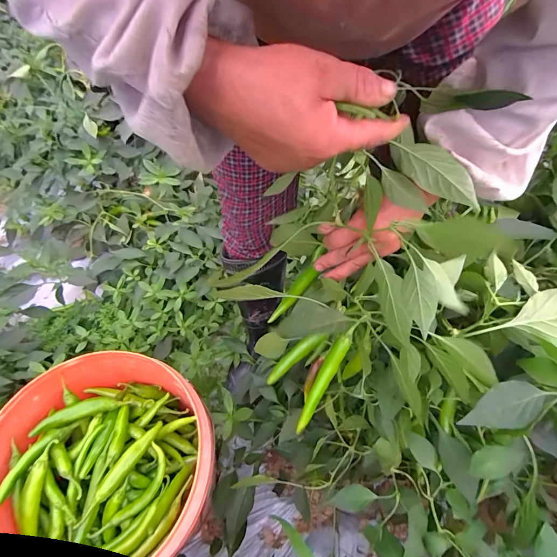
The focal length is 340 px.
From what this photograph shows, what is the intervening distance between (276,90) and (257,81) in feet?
0.041

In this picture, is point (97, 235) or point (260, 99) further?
point (97, 235)

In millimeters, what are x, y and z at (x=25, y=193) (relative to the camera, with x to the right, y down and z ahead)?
(-969, -324, 1315)

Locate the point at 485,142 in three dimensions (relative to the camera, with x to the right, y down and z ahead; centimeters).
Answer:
(19.8, -13.0, 32.9)

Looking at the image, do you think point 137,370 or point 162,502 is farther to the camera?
point 137,370

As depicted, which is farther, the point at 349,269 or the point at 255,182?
the point at 255,182

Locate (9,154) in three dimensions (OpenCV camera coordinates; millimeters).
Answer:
(-1103, -508, 1413)

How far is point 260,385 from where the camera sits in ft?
2.237

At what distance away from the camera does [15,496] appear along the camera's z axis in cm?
46.3

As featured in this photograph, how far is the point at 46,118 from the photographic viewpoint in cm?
135.8

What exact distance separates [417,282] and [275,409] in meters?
0.443

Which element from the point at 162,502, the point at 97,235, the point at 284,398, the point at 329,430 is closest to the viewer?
the point at 162,502

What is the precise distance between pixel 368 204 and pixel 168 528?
514mm

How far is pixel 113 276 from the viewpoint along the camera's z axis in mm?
1064

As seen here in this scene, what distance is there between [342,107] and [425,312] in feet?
0.646

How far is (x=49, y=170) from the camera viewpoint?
1223mm

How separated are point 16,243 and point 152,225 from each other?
0.625 m

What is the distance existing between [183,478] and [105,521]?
11.5 centimetres

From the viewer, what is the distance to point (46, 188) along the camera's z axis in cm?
120.6

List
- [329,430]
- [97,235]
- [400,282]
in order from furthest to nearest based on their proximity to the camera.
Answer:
[97,235] > [329,430] > [400,282]

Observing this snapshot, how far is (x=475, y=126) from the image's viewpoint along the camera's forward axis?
1.068ft

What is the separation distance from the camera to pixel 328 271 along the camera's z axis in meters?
0.439

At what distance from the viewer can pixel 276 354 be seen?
58.8 cm
